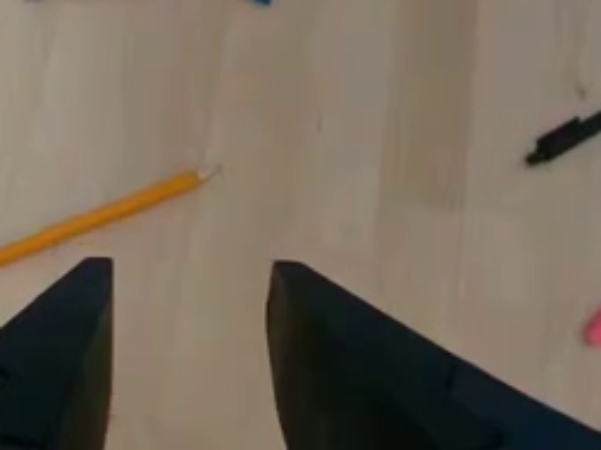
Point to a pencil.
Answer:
(34, 239)

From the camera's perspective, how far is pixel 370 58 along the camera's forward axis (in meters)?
0.449

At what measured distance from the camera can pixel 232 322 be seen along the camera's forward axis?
1.295 ft

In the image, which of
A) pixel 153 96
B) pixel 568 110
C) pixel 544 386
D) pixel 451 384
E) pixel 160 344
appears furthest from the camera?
pixel 568 110

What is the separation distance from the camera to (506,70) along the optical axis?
1.544 feet

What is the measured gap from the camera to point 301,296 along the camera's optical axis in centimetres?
9.5

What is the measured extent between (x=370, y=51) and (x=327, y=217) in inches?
4.02

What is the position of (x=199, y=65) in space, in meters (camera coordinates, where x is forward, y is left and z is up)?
(0.419, 0.056, 0.088)

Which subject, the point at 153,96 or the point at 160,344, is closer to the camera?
the point at 160,344

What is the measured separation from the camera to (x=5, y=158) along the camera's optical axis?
37.9 cm

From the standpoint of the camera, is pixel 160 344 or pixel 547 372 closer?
pixel 160 344

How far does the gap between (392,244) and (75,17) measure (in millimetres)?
210

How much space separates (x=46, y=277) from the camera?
1.222ft

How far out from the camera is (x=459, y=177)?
0.447 m

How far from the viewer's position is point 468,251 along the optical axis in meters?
0.439

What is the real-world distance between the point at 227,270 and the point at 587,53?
0.825 feet

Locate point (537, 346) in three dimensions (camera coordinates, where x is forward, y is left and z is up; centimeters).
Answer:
(43.8, -11.7, -6.1)

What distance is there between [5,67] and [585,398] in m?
0.345
